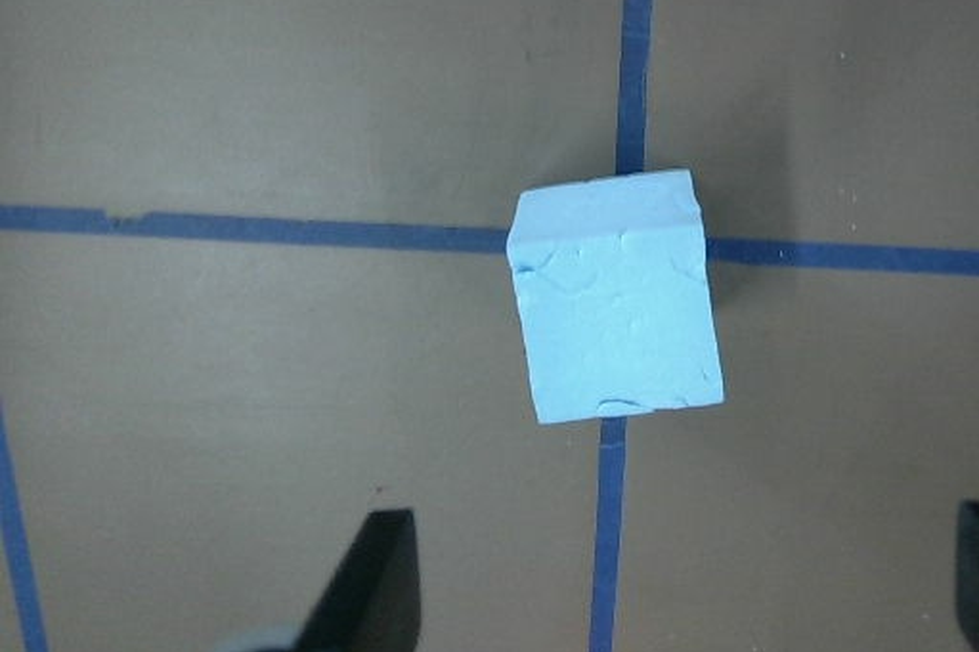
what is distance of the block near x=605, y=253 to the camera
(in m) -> ~0.266m
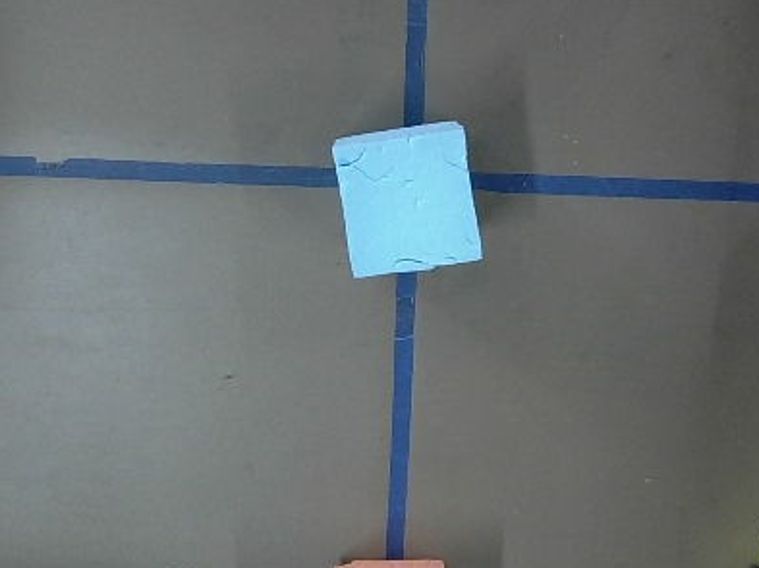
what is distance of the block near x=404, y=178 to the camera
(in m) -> ~0.399m
